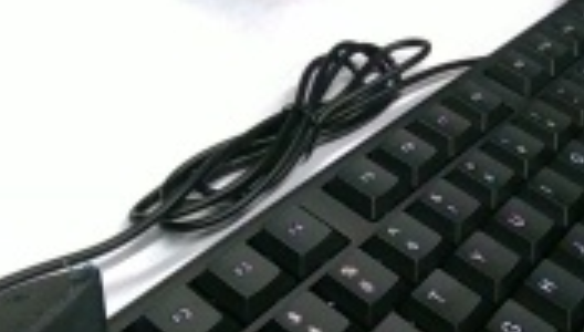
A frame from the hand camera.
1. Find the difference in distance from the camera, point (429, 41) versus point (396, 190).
7.5 cm
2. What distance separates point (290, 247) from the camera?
18.4 cm
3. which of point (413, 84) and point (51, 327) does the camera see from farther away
Point (413, 84)
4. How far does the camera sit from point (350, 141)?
25.4 cm
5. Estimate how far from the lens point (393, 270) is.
18.5 cm
